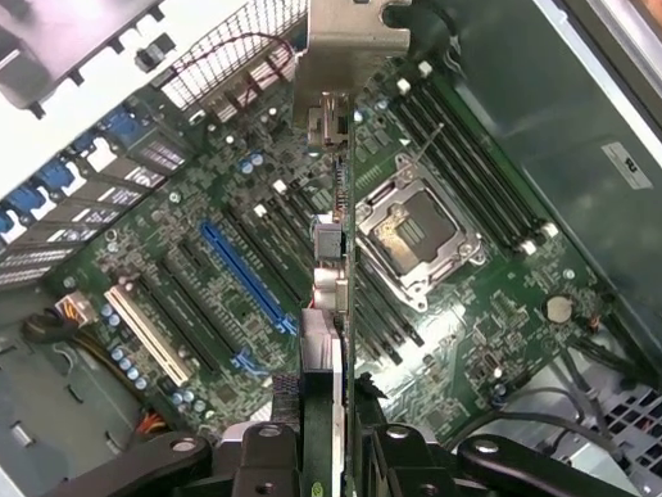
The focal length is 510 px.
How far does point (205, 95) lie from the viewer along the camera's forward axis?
1.085ft

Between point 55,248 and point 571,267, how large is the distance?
367 millimetres

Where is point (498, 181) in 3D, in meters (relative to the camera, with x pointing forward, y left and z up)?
(0.381, -0.124, 0.050)

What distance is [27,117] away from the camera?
0.38 m

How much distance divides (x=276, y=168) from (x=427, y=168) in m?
0.11

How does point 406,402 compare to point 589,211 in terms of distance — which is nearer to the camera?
point 589,211

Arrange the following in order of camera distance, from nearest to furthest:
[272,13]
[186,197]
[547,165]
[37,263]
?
1. [272,13]
2. [37,263]
3. [547,165]
4. [186,197]

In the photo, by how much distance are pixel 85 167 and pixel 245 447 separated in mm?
209

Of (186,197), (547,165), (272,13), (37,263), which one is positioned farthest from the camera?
(186,197)

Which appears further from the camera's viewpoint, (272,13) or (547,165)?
(547,165)

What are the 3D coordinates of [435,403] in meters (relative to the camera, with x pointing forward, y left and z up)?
(0.383, -0.077, -0.115)

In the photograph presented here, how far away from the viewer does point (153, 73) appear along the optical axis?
8.59 inches

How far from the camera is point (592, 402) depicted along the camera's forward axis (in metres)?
0.41

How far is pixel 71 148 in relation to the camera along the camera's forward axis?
25.0cm

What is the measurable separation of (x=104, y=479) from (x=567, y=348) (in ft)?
1.26

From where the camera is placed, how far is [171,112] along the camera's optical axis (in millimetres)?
309

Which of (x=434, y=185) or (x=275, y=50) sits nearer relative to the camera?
(x=275, y=50)

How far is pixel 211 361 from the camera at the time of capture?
36.7 cm

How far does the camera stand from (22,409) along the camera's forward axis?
0.26m

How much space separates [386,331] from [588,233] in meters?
0.16

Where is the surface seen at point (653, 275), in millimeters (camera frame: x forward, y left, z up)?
(324, -200, -17)

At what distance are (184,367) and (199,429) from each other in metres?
0.05

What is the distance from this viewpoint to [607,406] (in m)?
0.40
